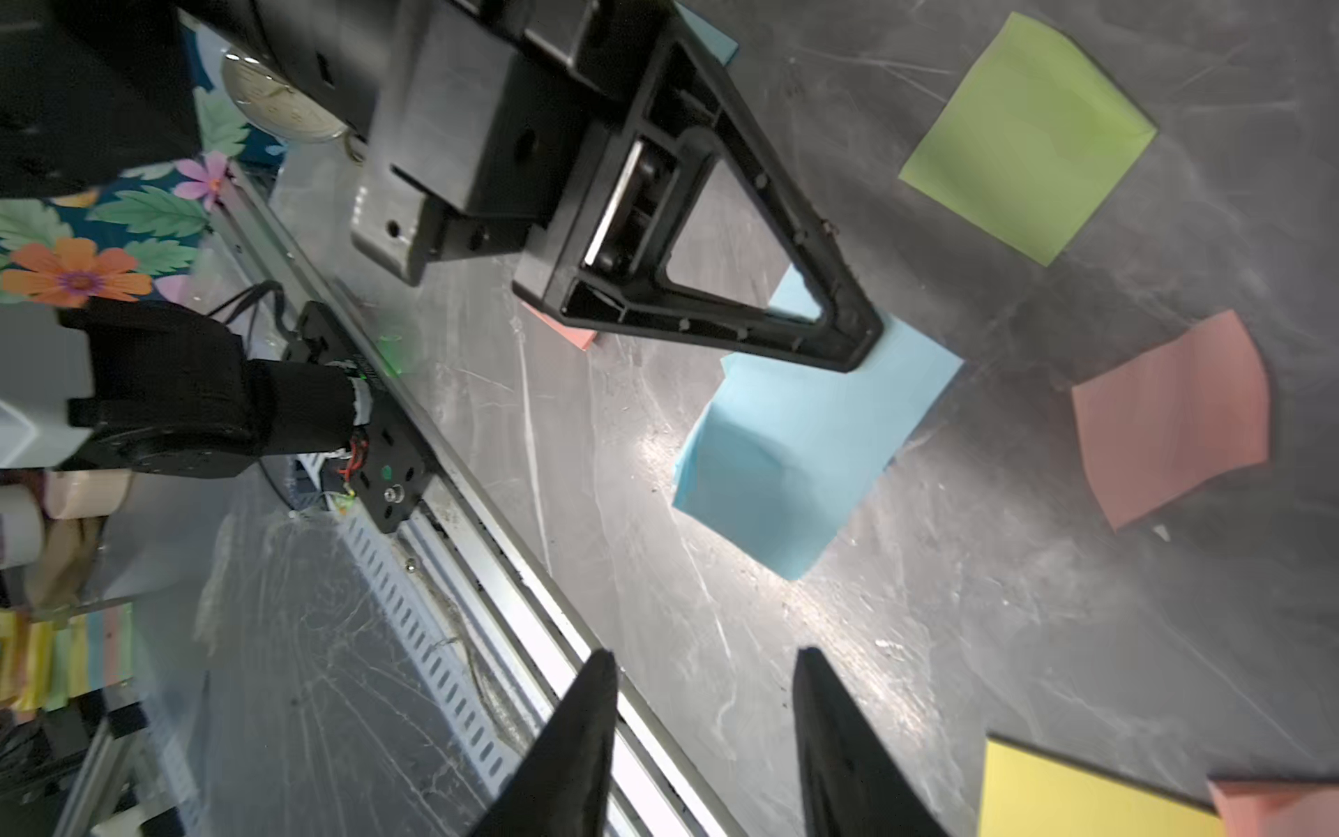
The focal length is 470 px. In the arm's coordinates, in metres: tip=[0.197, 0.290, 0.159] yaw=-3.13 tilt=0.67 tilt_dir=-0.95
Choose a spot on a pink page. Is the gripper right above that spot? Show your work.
Pink page: at (1174, 413)
Spot straight below the gripper: (820, 541)
Error right in the image ≈ 0.132 m
Error up in the image ≈ 0.055 m
Image right, in the arm's axes = (cos(yaw), sin(yaw)) = (cos(-3.13), sin(-3.13)) = (-1.000, -0.012)
Image up, in the arm's axes = (-sin(yaw), cos(yaw)) = (0.012, -1.000)
Move = error right × image right + error up × image up = 0.132 × (-1.000, -0.012) + 0.055 × (0.012, -1.000) = (-0.131, -0.057) m
Target = tip + move = (0.197, 0.290) + (-0.131, -0.057) = (0.066, 0.233) m
Length of the move = √((-0.131)² + (-0.057)²) = 0.143 m
Lined up (within 0.02 m)? 0.143 ≥ 0.02, so no
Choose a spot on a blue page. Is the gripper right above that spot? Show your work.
Blue page: at (797, 437)
Spot straight below the gripper: (820, 541)
Error right in the image ≈ 0.013 m, ignoring height (the point only appears left of the landing spot because of the viewpoint)
Error up in the image ≈ 0.046 m
Image right, in the arm's axes = (cos(yaw), sin(yaw)) = (cos(-3.13), sin(-3.13)) = (-1.000, -0.012)
Image up, in the arm's axes = (-sin(yaw), cos(yaw)) = (0.012, -1.000)
Move = error right × image right + error up × image up = 0.013 × (-1.000, -0.012) + 0.046 × (0.012, -1.000) = (-0.012, -0.046) m
Target = tip + move = (0.197, 0.290) + (-0.012, -0.046) = (0.185, 0.244) m
Length of the move = √((-0.012)² + (-0.046)²) = 0.048 m
Lined up (within 0.02 m)? 0.048 ≥ 0.02, so no
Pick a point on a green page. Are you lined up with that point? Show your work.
Green page: at (1034, 141)
Spot straight below the gripper: (820, 541)
Error right in the image ≈ 0.092 m
Error up in the image ≈ 0.164 m
Image right, in the arm's axes = (cos(yaw), sin(yaw)) = (cos(-3.13), sin(-3.13)) = (-1.000, -0.012)
Image up, in the arm's axes = (-sin(yaw), cos(yaw)) = (0.012, -1.000)
Move = error right × image right + error up × image up = 0.092 × (-1.000, -0.012) + 0.164 × (0.012, -1.000) = (-0.090, -0.165) m
Target = tip + move = (0.197, 0.290) + (-0.090, -0.165) = (0.107, 0.125) m
Length of the move = √((-0.090)² + (-0.165)²) = 0.188 m
Lined up (within 0.02 m)? 0.188 ≥ 0.02, so no
